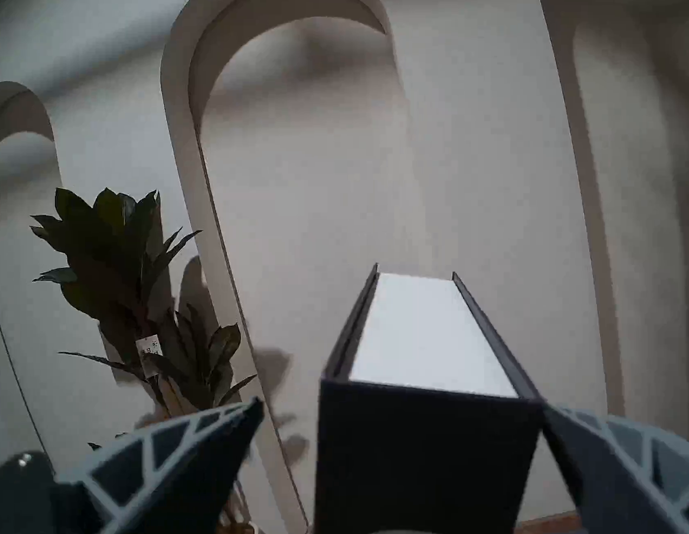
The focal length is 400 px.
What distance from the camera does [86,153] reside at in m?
1.435

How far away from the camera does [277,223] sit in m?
1.550

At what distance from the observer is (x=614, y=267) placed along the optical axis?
136.0 cm

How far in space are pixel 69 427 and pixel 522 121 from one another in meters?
2.333

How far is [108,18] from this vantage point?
4.513 ft

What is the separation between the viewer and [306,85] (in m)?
1.474

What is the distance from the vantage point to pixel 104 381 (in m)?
1.729

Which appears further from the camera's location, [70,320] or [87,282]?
[70,320]

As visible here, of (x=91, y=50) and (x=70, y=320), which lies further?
(x=70, y=320)

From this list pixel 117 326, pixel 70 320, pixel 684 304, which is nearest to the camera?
pixel 117 326

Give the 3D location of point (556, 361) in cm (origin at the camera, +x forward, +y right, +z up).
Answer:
(124.9, 72.2, -32.2)

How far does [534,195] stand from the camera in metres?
1.210

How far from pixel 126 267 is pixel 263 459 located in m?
0.841

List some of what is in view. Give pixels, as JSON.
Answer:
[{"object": "black book", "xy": [427, 458]}]

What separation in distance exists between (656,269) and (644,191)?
0.308 metres

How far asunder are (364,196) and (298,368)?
0.728 m

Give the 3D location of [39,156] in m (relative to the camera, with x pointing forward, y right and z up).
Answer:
(1.681, -1.345, 0.488)

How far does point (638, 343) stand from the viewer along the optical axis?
1366 millimetres
